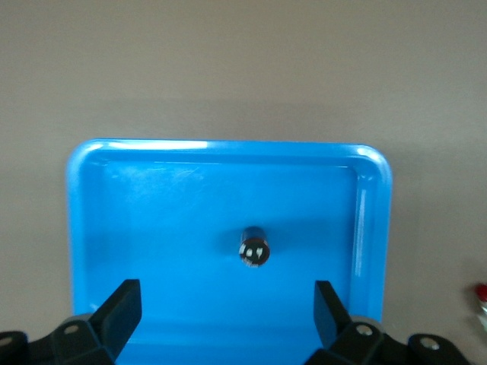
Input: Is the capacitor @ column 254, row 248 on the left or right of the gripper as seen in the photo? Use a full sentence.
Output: To center on the capacitor @ column 254, row 248, the arm must translate right.
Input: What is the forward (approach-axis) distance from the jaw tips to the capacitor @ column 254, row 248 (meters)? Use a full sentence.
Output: Only counting the approach direction, the capacitor @ column 254, row 248 is forward of the fingertip plane by 0.125 meters.
